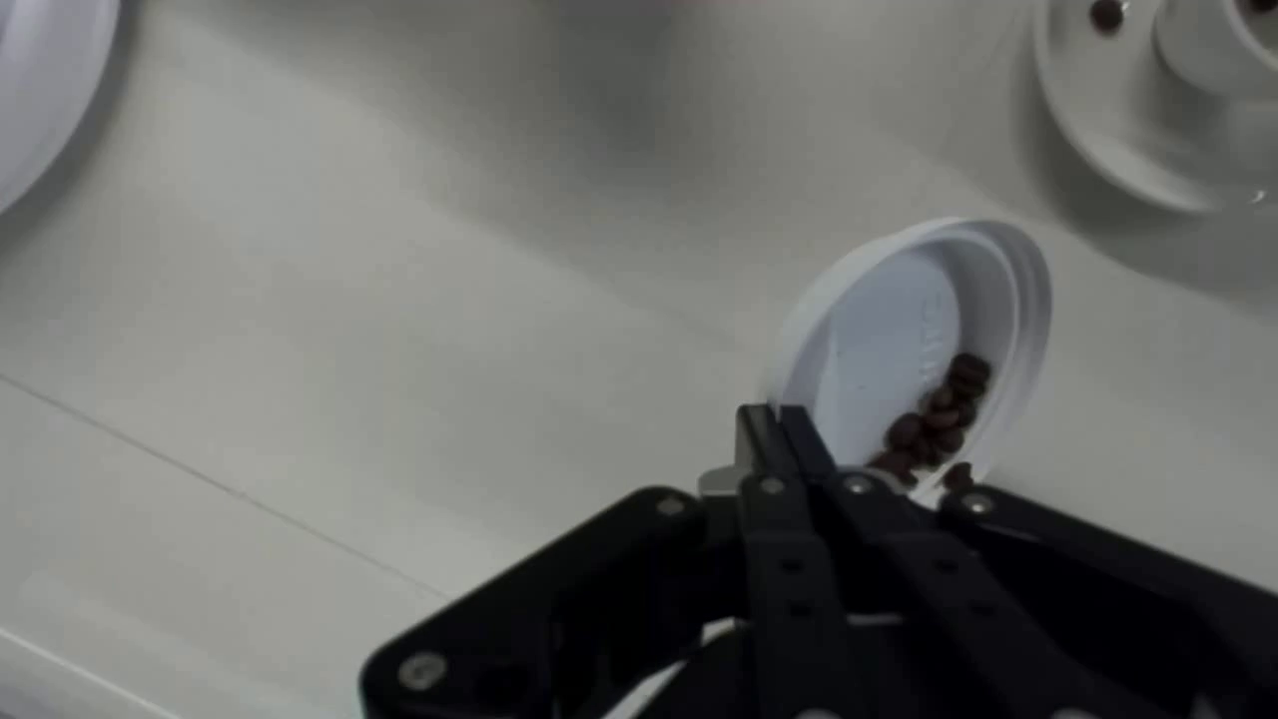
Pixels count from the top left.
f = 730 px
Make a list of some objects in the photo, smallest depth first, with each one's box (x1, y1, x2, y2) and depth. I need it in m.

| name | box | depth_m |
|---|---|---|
| white plate | [765, 220, 1051, 479] | 0.183 |
| brown coffee bean | [950, 353, 991, 383] | 0.194 |
| brown coffee bean | [887, 413, 923, 449] | 0.195 |
| brown coffee bean | [933, 427, 964, 453] | 0.196 |
| brown coffee bean | [910, 436, 942, 465] | 0.196 |
| brown coffee bean | [870, 451, 918, 486] | 0.197 |
| white saucer | [1033, 0, 1278, 214] | 0.231 |
| white saucer | [0, 0, 119, 212] | 0.237 |

